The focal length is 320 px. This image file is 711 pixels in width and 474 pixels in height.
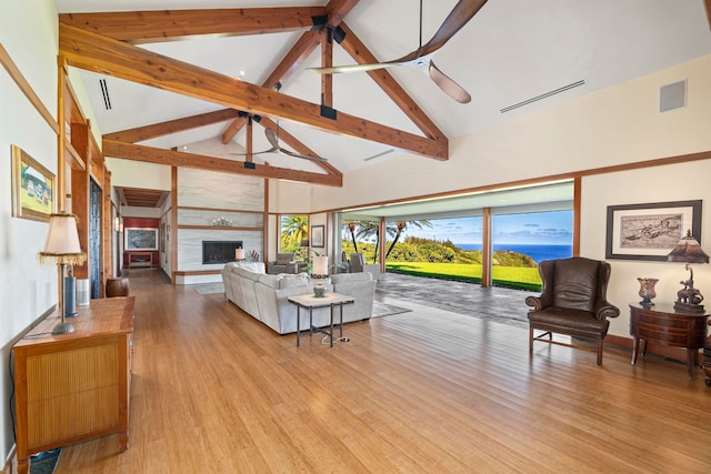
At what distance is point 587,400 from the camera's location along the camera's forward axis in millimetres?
2742

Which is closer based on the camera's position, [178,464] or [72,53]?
[178,464]

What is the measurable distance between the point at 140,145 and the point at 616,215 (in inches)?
347

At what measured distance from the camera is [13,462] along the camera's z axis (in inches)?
72.3

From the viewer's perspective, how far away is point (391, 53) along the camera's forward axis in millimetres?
4980

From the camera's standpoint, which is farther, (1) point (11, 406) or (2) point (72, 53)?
(2) point (72, 53)

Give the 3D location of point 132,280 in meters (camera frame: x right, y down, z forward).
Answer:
(-7.00, 1.36, 9.94)

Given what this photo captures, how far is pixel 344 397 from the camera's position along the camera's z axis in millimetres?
2754

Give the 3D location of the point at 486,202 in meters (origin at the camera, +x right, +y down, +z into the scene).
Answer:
(3.60, -0.95, 8.72)

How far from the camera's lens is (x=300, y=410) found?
8.38 feet

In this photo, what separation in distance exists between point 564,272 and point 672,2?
3019mm

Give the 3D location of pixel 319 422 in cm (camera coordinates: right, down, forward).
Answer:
(-27, 140, 239)

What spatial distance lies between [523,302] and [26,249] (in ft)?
25.7

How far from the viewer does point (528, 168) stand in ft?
16.6

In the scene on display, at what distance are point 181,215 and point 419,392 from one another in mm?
9120

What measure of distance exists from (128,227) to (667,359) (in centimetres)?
1673

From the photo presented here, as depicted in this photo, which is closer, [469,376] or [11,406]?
[11,406]

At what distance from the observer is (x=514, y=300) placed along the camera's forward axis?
24.2ft

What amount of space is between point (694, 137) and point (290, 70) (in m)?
5.56

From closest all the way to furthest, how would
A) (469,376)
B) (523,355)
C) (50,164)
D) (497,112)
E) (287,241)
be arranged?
(50,164), (469,376), (523,355), (497,112), (287,241)

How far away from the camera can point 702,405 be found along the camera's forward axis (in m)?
2.67

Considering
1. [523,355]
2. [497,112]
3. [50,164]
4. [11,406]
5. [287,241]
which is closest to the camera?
[11,406]

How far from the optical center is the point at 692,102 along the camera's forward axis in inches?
137
